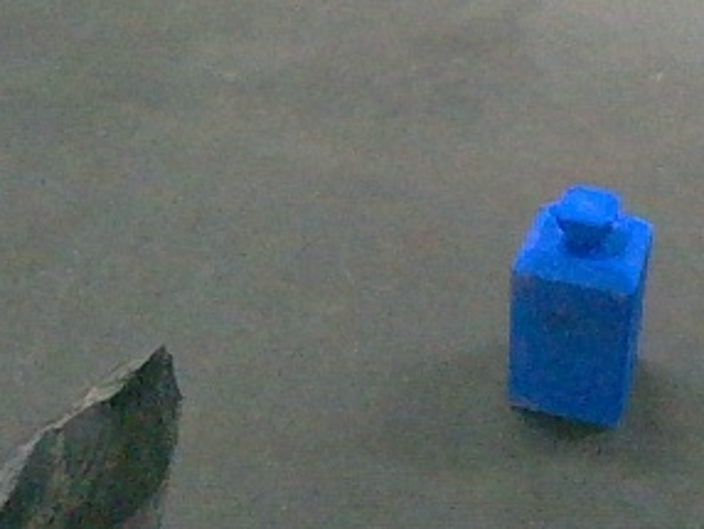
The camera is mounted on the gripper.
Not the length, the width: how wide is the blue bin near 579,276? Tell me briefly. The estimated width of the blue bin near 579,276 is 4.7 centimetres.
